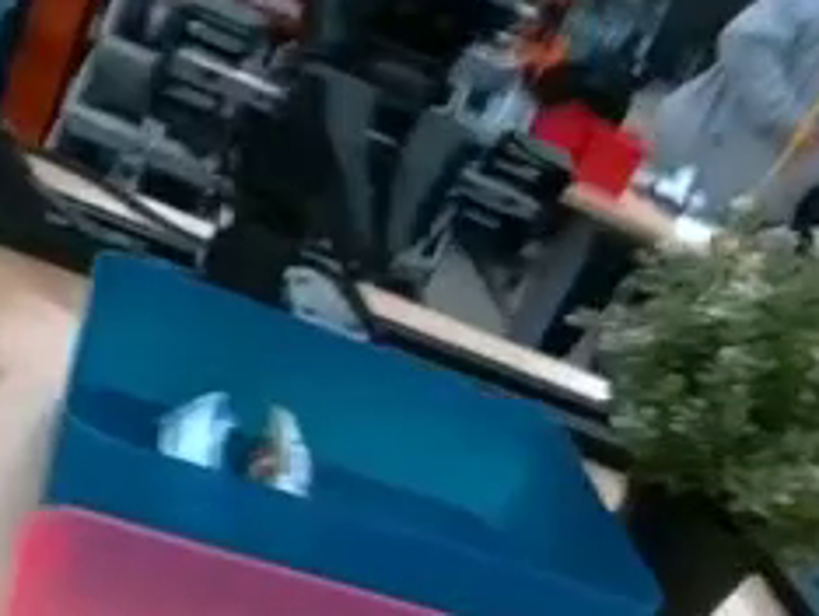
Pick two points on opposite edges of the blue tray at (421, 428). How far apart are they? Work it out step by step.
True size ≈ 26.0 cm
Edge pixels: (75, 374), (618, 526)
Size in the image = √((618 − 75)² + (526 − 374)²) = 564 px
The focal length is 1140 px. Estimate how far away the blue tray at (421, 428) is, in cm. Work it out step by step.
Depth = focal length × true size ÷ size in the image = 1140 × 26.0 ÷ 564 = 52.6 cm
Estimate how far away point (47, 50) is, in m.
2.193
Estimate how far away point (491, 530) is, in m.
0.597
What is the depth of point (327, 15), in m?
0.477
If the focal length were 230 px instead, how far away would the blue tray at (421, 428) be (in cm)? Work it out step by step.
Depth = focal length × true size ÷ size in the image = 230 × 26.0 ÷ 564 = 10.6 cm
